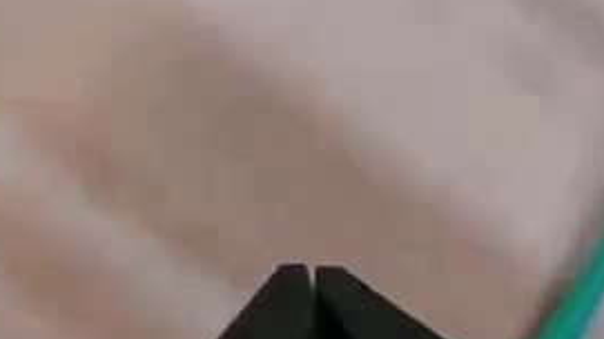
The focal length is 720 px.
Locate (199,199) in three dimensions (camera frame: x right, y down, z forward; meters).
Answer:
(-0.021, 0.006, 0.144)

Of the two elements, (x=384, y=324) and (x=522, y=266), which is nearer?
(x=384, y=324)

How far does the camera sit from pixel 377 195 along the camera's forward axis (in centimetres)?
14.7

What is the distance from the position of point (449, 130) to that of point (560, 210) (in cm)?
2.8

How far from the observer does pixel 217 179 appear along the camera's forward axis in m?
0.14

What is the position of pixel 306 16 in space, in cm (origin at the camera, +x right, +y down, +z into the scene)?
(0.1, -2.9, 14.1)

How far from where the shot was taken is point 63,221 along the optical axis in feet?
0.47

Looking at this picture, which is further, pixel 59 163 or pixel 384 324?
pixel 59 163

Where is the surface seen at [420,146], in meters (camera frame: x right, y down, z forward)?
(0.023, -0.005, 0.146)

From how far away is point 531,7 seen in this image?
145 millimetres

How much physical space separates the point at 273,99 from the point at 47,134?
1.76 inches

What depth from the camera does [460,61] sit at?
145 millimetres

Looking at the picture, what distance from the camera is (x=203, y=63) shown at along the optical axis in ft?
0.46

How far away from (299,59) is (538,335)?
2.96 inches

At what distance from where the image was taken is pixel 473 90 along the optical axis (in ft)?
0.48

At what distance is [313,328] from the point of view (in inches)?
3.35

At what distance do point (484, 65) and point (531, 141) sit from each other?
0.71 inches

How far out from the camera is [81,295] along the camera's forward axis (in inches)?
5.67

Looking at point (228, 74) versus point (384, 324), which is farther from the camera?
point (228, 74)
